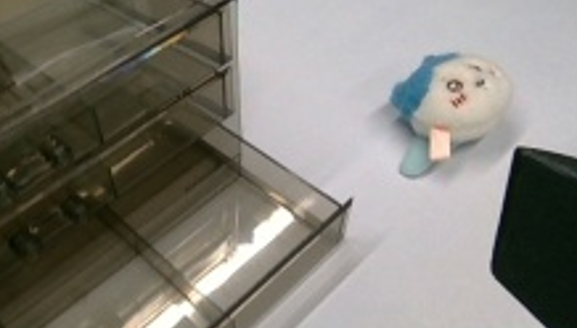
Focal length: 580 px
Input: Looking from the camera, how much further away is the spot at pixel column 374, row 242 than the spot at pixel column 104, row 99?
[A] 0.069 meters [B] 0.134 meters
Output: A
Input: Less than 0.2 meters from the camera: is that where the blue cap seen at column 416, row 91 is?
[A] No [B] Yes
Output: A
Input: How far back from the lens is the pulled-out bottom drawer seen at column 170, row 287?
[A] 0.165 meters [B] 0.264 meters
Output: B
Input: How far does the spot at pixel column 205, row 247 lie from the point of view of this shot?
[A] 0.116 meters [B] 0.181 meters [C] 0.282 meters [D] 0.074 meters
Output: C
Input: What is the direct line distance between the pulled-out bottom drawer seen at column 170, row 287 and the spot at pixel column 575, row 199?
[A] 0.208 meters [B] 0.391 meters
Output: A
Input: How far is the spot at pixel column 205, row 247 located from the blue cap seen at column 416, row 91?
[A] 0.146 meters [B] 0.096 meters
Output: A
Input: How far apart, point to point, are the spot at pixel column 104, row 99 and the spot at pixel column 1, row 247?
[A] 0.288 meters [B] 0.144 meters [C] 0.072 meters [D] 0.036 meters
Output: C
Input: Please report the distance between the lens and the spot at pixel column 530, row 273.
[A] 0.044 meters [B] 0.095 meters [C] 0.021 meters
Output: B
